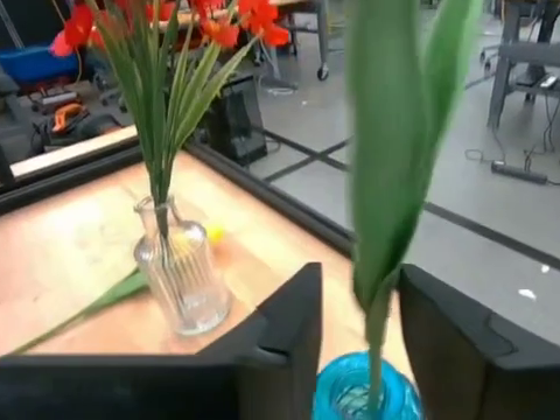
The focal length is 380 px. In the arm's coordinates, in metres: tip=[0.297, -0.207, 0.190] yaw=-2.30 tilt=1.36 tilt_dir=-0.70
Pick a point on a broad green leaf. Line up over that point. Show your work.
Broad green leaf: pixel (132, 285)
Where the gripper would land: (372, 396)
Offset right in the image ≈ -0.234 m
Offset up in the image ≈ 0.202 m
Image right, in the arm's axes = (cos(yaw), sin(yaw)) = (cos(-2.30), sin(-2.30)) = (-0.666, -0.746)
Image up, in the arm's axes = (-sin(yaw), cos(yaw)) = (0.746, -0.666)
Move = offset right * image right + offset up * image up = -0.234 * (-0.666, -0.746) + 0.202 * (0.746, -0.666) = (0.307, 0.040) m
New position = tip + move = (0.297, -0.207) + (0.307, 0.040) = (0.604, -0.167) m
Length of the move = sqrt(0.307^2 + 0.040^2) = 0.310 m
Lined up before moving (within 0.02 m)? 0.310 >= 0.02, so no
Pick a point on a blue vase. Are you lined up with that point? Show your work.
Blue vase: pixel (331, 403)
Where the gripper would land: (372, 396)
Offset right in the image ≈ -0.016 m
Offset up in the image ≈ 0.000 m
Image right, in the arm's axes = (cos(yaw), sin(yaw)) = (cos(-2.30), sin(-2.30)) = (-0.666, -0.746)
Image up, in the arm's axes = (-sin(yaw), cos(yaw)) = (0.746, -0.666)
Move = offset right * image right + offset up * image up = -0.016 * (-0.666, -0.746) + 0.000 * (0.746, -0.666) = (0.011, 0.012) m
New position = tip + move = (0.297, -0.207) + (0.011, 0.012) = (0.308, -0.195) m
Length of the move = sqrt(0.011^2 + 0.012^2) = 0.016 m
Lined up (within 0.02 m)? 0.016 < 0.02, so yes
